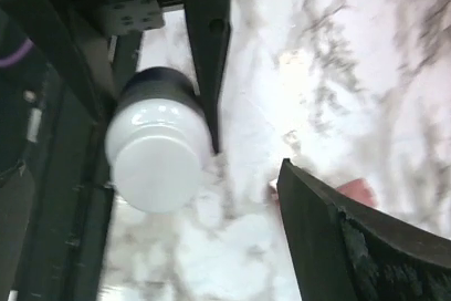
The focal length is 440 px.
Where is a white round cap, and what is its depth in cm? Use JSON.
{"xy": [158, 138], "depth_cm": 18.1}
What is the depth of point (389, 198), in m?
0.40
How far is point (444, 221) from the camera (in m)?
0.39
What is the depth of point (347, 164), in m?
0.42
